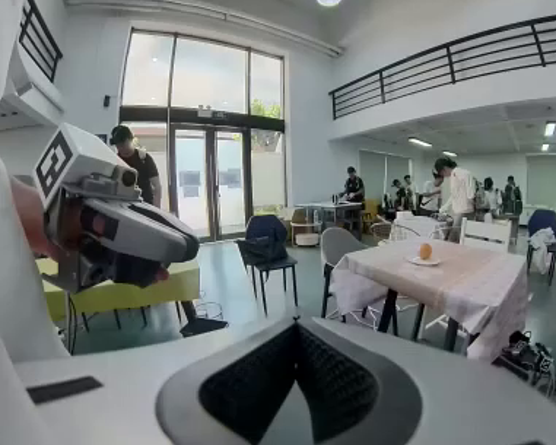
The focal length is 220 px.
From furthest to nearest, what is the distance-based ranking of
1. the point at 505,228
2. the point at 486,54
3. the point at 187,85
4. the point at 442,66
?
the point at 187,85 > the point at 442,66 > the point at 486,54 > the point at 505,228

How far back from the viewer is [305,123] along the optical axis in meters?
5.11

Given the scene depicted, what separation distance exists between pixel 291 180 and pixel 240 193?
1235 mm

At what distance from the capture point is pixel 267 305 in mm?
2257

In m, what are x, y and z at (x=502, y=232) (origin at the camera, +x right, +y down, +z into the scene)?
(1.470, 0.088, 1.031)

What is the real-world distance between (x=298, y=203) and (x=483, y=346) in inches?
193.56

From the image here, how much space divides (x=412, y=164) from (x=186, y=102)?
689.3 centimetres

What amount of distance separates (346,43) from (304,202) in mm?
4372

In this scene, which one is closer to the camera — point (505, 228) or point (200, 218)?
point (505, 228)

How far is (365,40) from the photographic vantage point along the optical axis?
4065 millimetres

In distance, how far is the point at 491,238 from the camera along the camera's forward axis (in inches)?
44.13

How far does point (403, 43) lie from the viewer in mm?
3269

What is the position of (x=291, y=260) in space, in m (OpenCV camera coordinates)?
(0.120, 0.357, 2.056)

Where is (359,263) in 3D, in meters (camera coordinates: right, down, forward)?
(0.378, 0.194, 0.977)

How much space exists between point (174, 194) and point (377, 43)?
5543mm

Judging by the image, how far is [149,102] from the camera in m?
3.71

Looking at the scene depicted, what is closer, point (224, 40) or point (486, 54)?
point (486, 54)

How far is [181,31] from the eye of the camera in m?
3.58

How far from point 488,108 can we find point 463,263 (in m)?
3.54

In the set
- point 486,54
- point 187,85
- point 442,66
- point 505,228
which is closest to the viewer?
point 505,228

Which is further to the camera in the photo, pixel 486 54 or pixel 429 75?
pixel 429 75

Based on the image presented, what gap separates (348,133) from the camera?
4939 millimetres

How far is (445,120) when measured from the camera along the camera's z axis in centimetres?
362.4
